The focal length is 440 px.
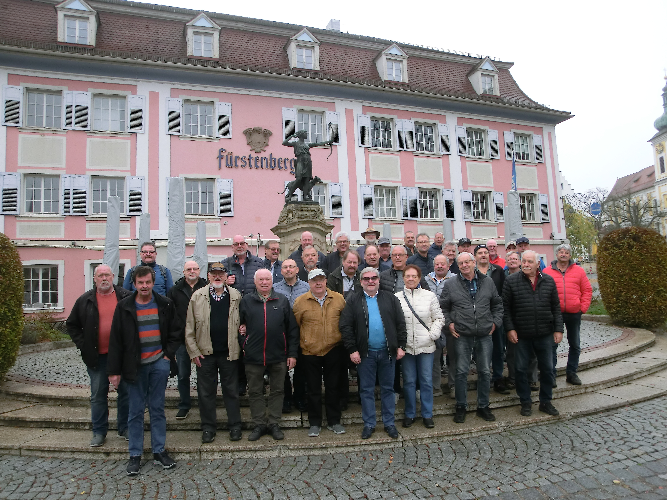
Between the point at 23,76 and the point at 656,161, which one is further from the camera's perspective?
the point at 656,161

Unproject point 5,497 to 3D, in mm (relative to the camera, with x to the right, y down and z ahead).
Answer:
(-2729, 2055, 3631)

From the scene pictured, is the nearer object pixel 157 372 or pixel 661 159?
pixel 157 372

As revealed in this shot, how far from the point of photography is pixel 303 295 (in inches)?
188

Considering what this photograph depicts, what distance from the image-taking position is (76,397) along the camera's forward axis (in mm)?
5516

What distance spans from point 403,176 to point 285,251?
1056cm

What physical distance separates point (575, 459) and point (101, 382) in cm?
464

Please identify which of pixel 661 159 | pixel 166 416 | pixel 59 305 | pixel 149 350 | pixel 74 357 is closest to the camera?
pixel 149 350

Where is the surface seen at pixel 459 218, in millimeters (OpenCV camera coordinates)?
(5689, -1425, 19672)

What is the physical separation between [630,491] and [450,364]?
2.27 m

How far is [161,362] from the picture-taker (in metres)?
4.23

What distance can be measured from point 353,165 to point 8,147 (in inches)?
487

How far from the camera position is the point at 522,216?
20938 mm

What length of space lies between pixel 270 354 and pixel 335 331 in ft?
2.37

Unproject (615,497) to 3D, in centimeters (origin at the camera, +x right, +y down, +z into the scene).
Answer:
(213, 187, 330)

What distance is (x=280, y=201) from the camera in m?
17.2

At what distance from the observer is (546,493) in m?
3.40

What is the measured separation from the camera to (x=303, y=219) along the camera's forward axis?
977 centimetres

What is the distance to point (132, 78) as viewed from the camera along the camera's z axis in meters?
16.0

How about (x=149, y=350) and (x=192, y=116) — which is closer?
(x=149, y=350)

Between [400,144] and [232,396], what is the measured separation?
53.5 feet

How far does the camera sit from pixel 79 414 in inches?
204

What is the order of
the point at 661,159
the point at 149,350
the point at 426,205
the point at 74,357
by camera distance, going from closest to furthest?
1. the point at 149,350
2. the point at 74,357
3. the point at 426,205
4. the point at 661,159
